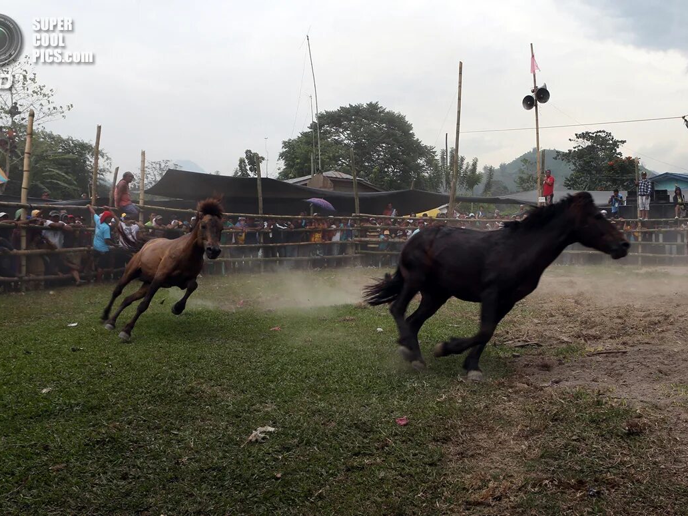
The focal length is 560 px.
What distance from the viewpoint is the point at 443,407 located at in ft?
17.0

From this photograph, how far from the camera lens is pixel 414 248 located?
7053 millimetres

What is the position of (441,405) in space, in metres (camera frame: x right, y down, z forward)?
(0.92, 1.40, 5.23)

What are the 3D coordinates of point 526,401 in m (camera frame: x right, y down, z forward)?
(1.75, 1.38, 5.26)

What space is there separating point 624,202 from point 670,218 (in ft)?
9.38

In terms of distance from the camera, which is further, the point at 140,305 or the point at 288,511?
the point at 140,305

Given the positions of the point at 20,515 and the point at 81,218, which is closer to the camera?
the point at 20,515

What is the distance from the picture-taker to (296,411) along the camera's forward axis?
518cm

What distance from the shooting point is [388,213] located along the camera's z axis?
77.4 ft

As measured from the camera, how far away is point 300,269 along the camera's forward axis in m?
18.6

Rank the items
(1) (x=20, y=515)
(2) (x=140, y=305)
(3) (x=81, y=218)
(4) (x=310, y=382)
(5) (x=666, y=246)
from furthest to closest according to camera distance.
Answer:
(5) (x=666, y=246), (3) (x=81, y=218), (2) (x=140, y=305), (4) (x=310, y=382), (1) (x=20, y=515)

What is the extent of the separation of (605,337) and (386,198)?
17586mm

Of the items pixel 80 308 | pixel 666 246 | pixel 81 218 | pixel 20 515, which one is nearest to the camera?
pixel 20 515

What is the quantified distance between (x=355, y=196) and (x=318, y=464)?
1719 cm

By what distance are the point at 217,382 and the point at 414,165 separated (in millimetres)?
45788

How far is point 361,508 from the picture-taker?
3.75m

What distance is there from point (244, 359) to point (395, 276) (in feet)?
7.32

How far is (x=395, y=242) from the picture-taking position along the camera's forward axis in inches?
806

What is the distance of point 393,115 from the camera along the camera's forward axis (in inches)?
2076

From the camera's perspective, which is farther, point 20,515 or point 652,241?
point 652,241

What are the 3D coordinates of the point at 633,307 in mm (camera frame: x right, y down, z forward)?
(5485, 945, 10314)

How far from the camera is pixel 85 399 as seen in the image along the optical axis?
537cm

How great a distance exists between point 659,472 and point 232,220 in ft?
53.5
